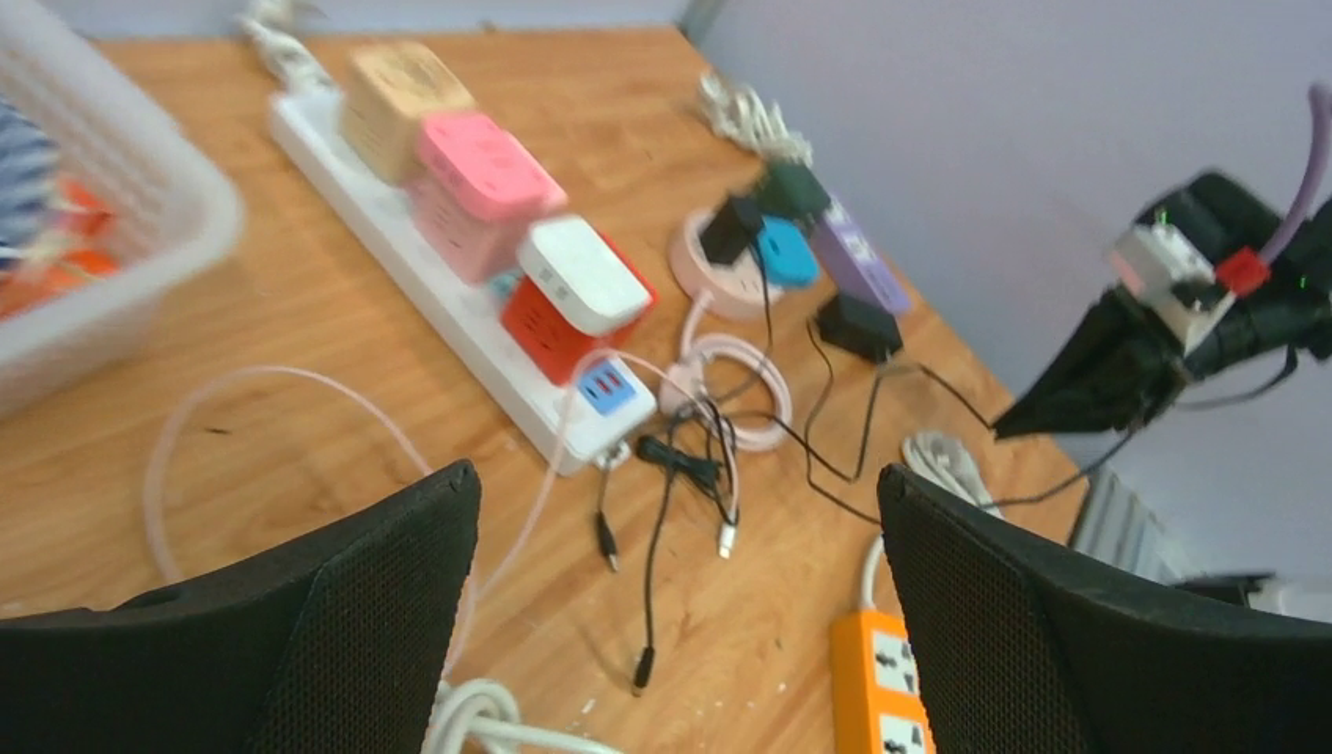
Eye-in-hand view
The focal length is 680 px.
Input: the black adapter plug at pixel (858, 329) how wide
(in millimetres)
Output: 47 millimetres
Input: wondering how long the black adapter plug at pixel (858, 329) is
(in millimetres)
Output: 83 millimetres
Input: Please tell me the depth of the purple power strip at pixel (853, 263) as seen from the camera. (in millimetres)
Output: 665 millimetres
Input: Checking: how far is the black adapter plug at pixel (858, 329) from my camera right now in millimetres?
Output: 605 millimetres
